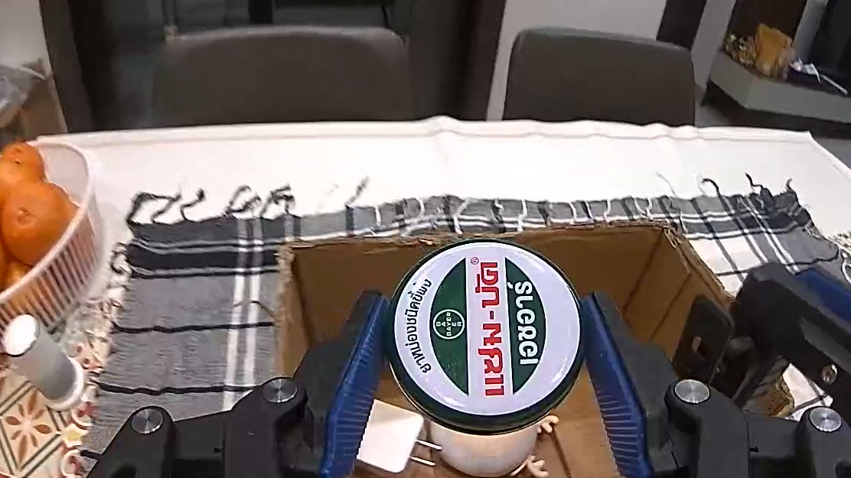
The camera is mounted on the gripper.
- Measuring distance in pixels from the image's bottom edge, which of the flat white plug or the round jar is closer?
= the flat white plug
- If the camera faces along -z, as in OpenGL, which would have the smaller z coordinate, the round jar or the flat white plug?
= the flat white plug
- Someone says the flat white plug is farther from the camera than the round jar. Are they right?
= yes
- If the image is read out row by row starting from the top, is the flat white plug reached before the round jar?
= no
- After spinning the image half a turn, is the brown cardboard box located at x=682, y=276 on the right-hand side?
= no
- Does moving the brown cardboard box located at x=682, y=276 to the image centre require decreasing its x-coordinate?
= yes
